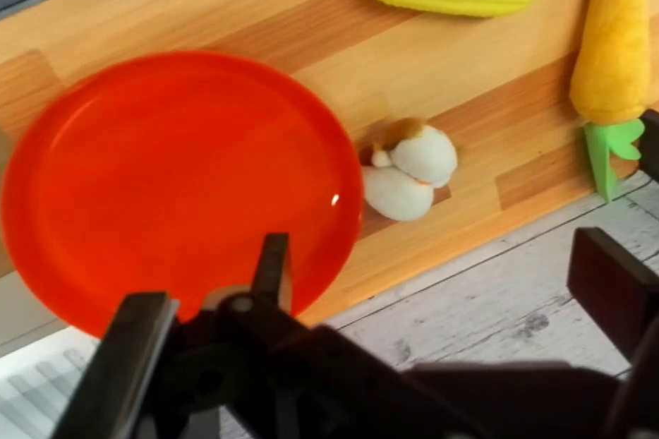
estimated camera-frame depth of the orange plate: 10.8 in
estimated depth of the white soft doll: 10.8 in
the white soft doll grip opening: 1.6 in
